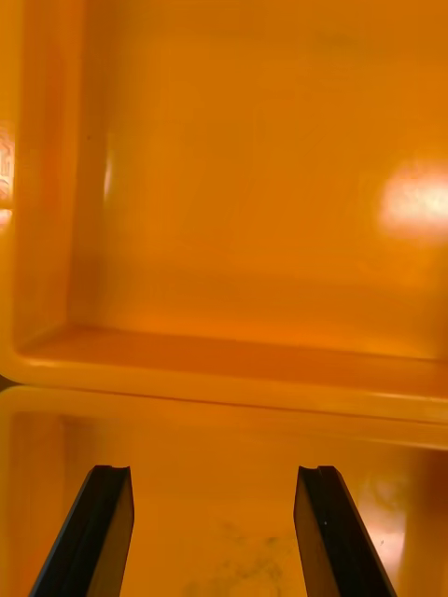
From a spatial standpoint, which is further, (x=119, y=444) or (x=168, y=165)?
(x=119, y=444)

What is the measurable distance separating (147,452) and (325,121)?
0.263 meters

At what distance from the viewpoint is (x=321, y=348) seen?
0.855ft

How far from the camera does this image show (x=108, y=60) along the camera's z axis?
238 mm

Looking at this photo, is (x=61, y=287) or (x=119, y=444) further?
(x=119, y=444)

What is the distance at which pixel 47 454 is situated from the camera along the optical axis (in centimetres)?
25.2

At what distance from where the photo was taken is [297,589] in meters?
0.281

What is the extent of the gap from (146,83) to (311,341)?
0.678ft

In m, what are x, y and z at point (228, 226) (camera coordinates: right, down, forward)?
(0.008, -0.049, 0.250)

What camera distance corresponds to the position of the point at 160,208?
0.249m

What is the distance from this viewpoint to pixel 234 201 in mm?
248

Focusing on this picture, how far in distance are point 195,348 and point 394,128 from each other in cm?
19.6

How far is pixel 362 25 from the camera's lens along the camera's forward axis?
0.769 ft

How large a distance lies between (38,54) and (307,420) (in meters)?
0.243

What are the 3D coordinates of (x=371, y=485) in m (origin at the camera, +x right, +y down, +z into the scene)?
(0.115, 0.139, 0.271)

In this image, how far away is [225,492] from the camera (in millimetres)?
273

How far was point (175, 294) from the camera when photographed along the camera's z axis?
256mm

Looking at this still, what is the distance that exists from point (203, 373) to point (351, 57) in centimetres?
22.2

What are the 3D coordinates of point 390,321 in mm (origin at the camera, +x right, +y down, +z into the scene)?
(122, 16, 257)

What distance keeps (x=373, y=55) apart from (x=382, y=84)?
1.9cm
